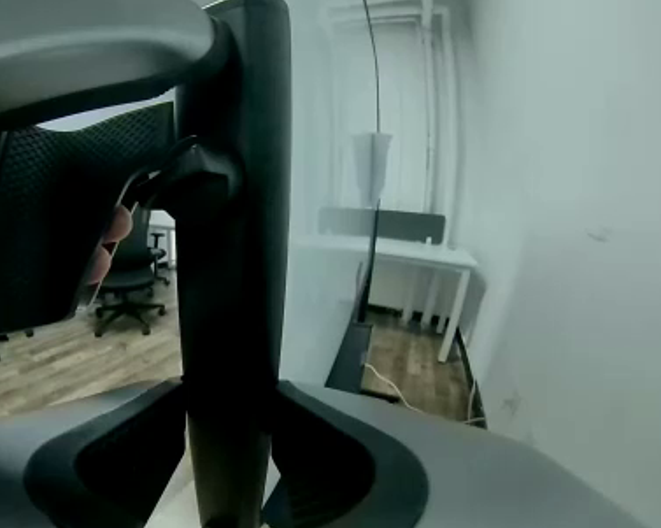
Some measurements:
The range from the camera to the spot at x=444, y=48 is 2.04 m.
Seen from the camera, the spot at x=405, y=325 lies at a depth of 2.51 m.
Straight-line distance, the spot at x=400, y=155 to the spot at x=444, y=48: 1.09 m.
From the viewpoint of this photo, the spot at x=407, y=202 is 2.46 m away.
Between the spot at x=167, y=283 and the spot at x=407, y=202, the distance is 2.78 m.
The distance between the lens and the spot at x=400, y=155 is 2.38 m.
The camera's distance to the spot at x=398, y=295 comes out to 2.61 m.
